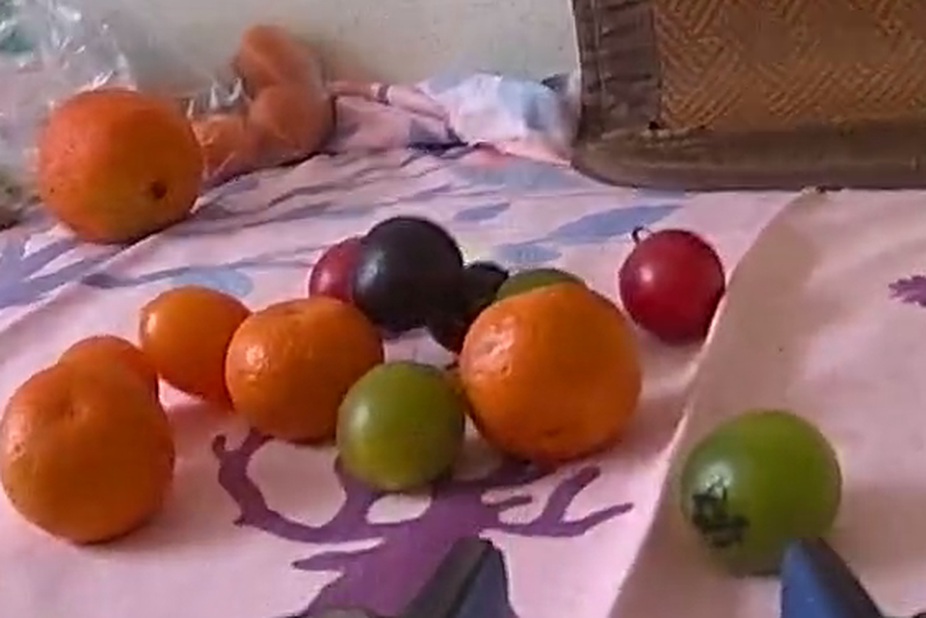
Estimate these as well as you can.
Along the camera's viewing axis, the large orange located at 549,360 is 25.2cm out.
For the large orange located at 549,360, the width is 3.7cm.
